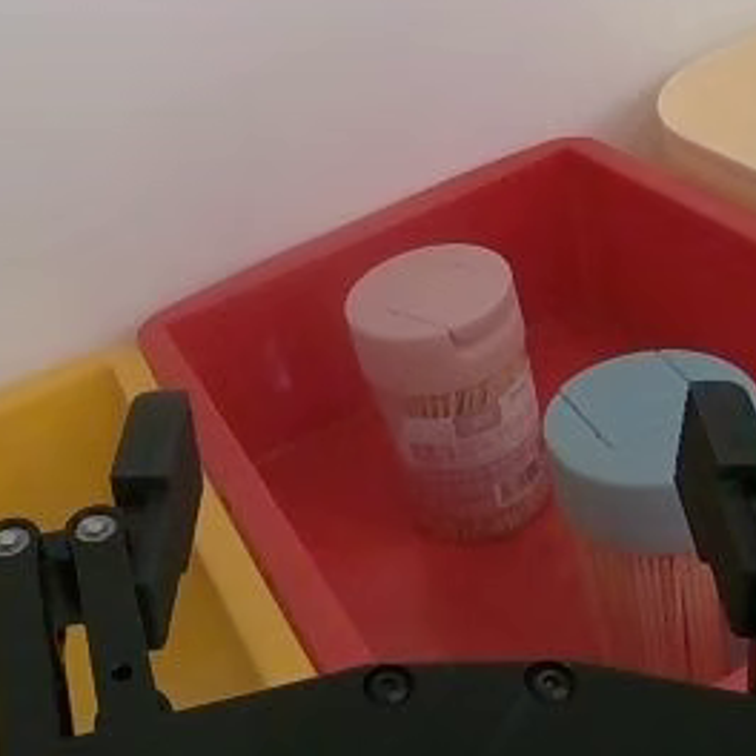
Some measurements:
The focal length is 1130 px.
<question>Not the length, the width: how wide is the pink-lidded jar @ [430, 316]?</question>
<answer>4.8 centimeters</answer>
<question>What is the longest dimension of the pink-lidded jar @ [430, 316]?</question>
<answer>9.6 centimeters</answer>
<question>How far from the camera would you say the pink-lidded jar @ [430, 316] is?</question>
<answer>33.5 centimeters</answer>
